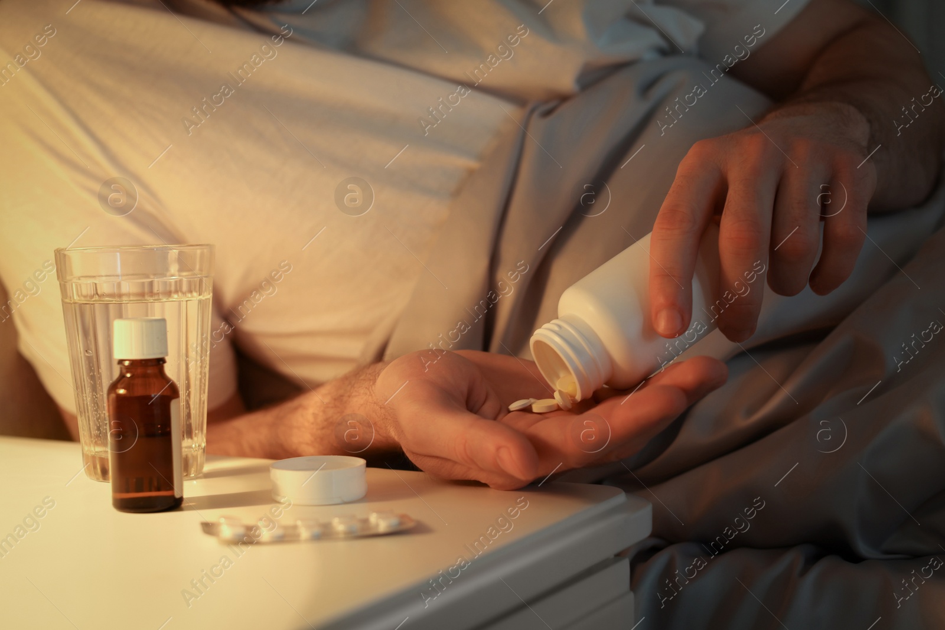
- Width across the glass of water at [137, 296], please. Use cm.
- 6.8 cm
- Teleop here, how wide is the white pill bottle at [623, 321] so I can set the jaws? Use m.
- 0.051 m
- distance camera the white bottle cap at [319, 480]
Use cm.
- 43.8 cm
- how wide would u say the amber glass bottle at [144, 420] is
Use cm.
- 2.9 cm
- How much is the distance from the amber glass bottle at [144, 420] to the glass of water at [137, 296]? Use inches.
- 3.2 in
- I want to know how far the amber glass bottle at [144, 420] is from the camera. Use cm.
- 43.6 cm
